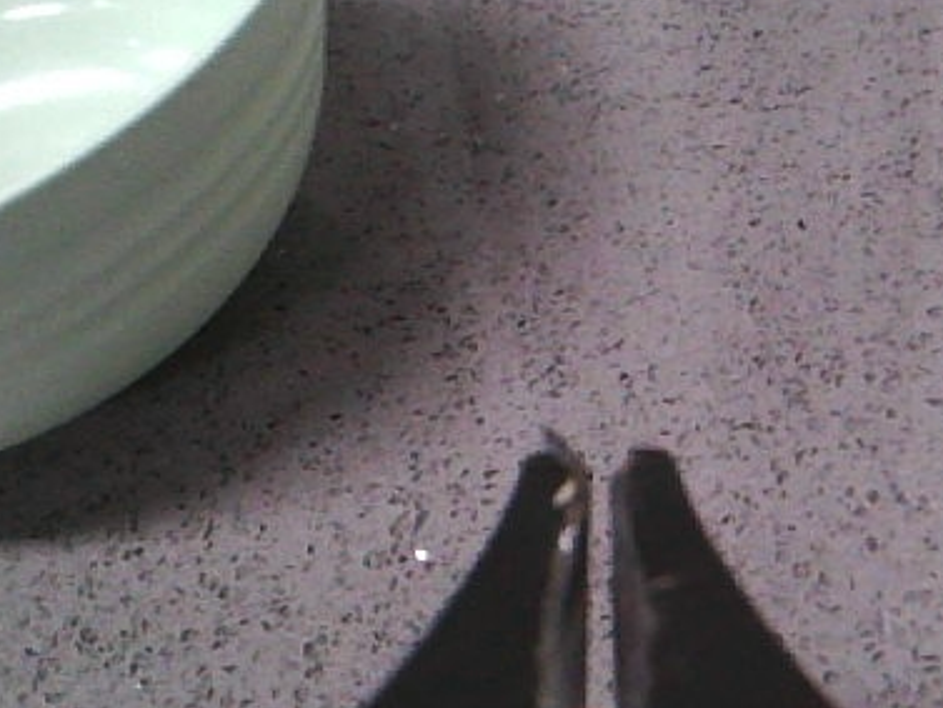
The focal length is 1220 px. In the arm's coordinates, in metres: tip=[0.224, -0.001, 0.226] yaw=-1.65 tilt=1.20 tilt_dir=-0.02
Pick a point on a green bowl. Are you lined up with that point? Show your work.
Green bowl: pixel (18, 81)
Spot straight below the gripper: below the image
Error right in the image ≈ -0.167 m
Error up in the image ≈ 0.212 m
Image right, in the arm's axes = (cos(yaw), sin(yaw)) = (cos(-1.65), sin(-1.65)) = (-0.079, -0.997)
Image up, in the arm's axes = (-sin(yaw), cos(yaw)) = (0.997, -0.079)
Move = error right × image right + error up × image up = -0.167 × (-0.079, -0.997) + 0.212 × (0.997, -0.079) = (0.225, 0.150) m
New position = tip + move = (0.224, -0.001) + (0.225, 0.150) = (0.449, 0.149) m
Length of the move = √(0.225² + 0.150²) = 0.270 m
Lined up (within 0.02 m)? 0.270 ≥ 0.02, so no
